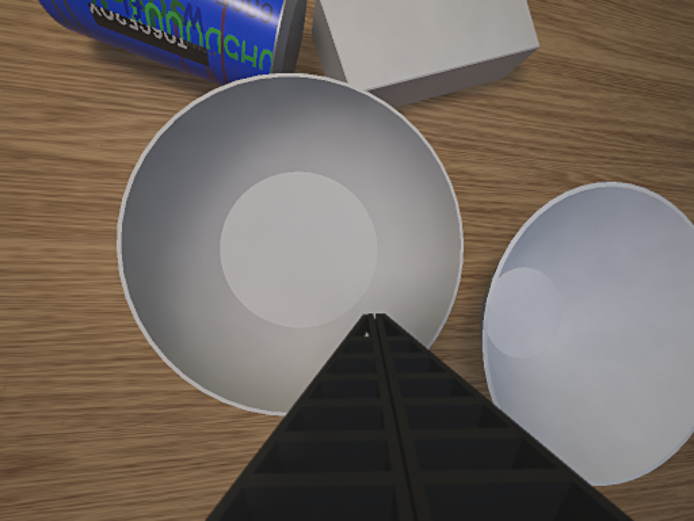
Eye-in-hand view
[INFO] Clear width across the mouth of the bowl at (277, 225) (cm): 15.6
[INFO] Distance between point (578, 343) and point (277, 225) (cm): 24.6
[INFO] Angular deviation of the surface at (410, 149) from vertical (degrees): 7
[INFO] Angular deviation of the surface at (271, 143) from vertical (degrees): 30
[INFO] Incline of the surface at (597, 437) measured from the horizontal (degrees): 55
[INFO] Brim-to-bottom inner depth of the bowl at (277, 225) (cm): 6.4
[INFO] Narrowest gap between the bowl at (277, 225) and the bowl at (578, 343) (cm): 1.6
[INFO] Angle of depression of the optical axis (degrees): 79
